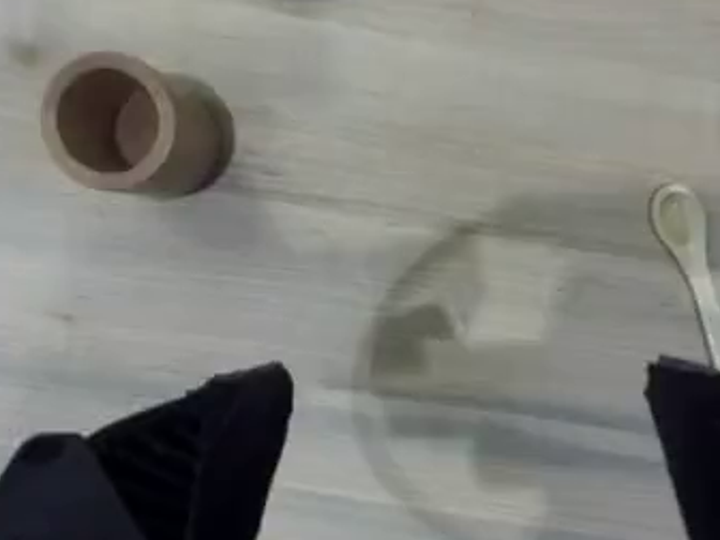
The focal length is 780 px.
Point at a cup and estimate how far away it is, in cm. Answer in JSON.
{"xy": [121, 125], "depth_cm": 39.2}
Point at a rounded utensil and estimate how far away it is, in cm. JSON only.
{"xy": [697, 271], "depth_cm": 39.4}
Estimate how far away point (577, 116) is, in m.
0.388
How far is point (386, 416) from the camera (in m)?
0.403
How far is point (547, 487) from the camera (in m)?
0.407
